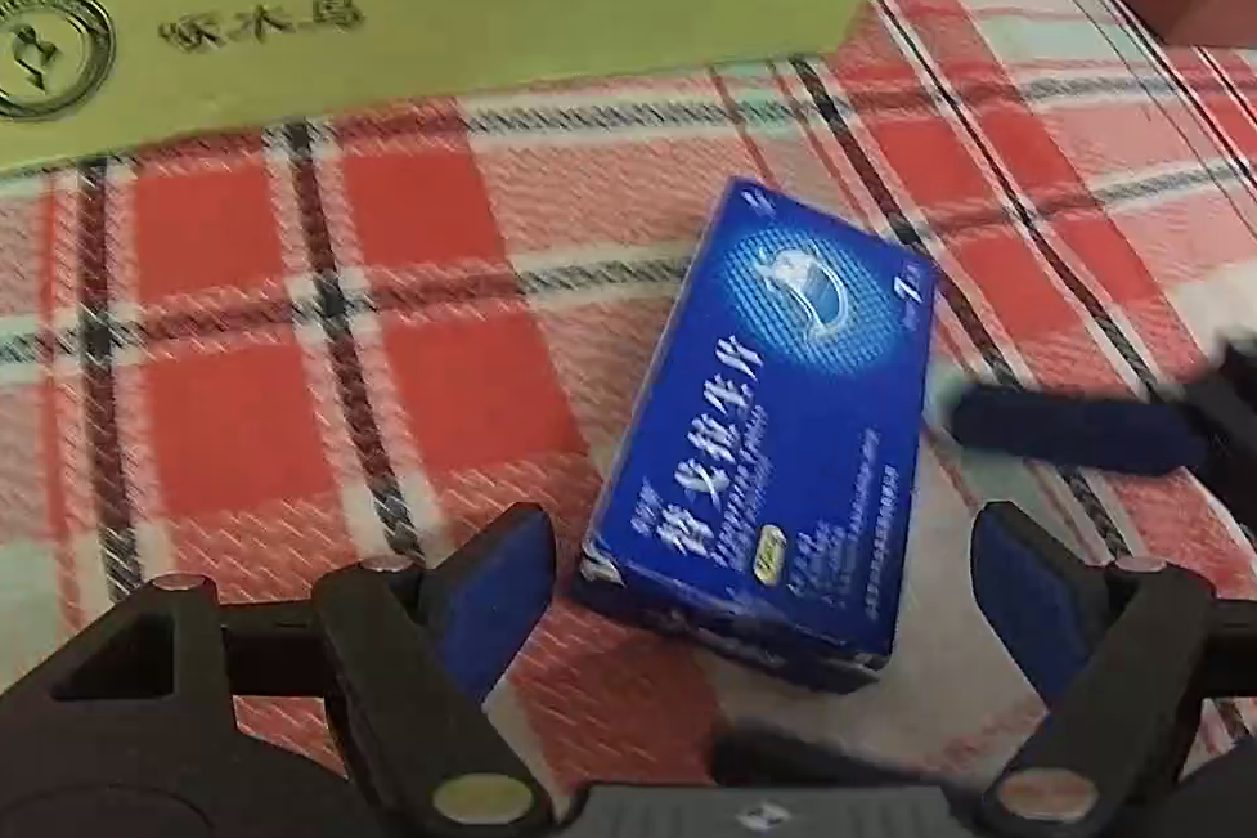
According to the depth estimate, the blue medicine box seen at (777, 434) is one hundred seventy-five millimetres from the camera.
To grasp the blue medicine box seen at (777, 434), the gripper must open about fifty-five millimetres.
